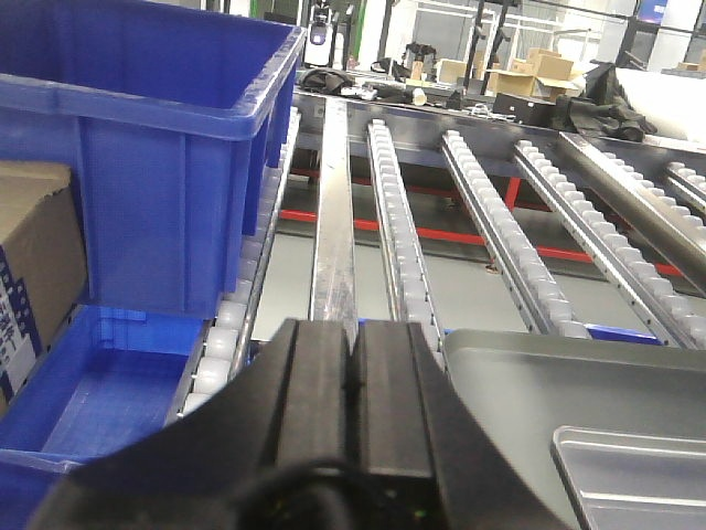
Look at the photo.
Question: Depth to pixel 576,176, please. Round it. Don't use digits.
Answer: One hundred eight centimetres

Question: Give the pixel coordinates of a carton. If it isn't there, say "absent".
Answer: 34,254

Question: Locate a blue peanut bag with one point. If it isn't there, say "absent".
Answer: absent

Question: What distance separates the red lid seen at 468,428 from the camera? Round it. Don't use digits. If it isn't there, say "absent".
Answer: absent

